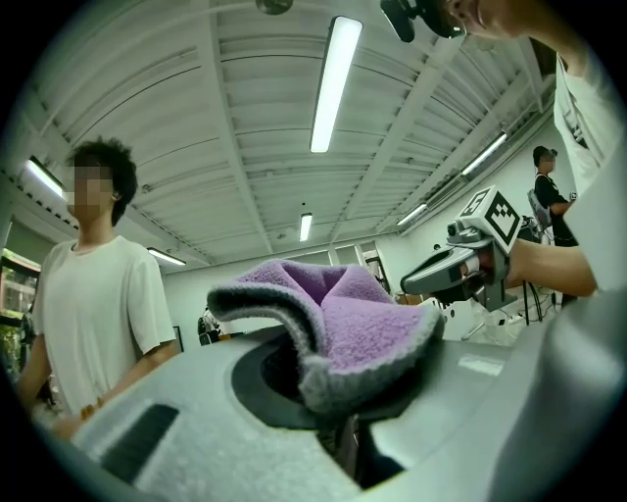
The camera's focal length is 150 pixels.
the spot at pixel (202, 284) depth (metres) = 3.68
depth to the spot at pixel (290, 142) (metres) = 1.55
closer to camera (the spot at pixel (433, 197) vs the spot at pixel (339, 253)) = spot at pixel (433, 197)
nearer to lens (the spot at pixel (340, 120) / the spot at pixel (254, 258)) = spot at pixel (340, 120)
the spot at pixel (313, 222) range from camera (metres) = 3.60
spatial distance the spot at pixel (433, 197) to the spot at pixel (313, 222) (metres) = 3.42
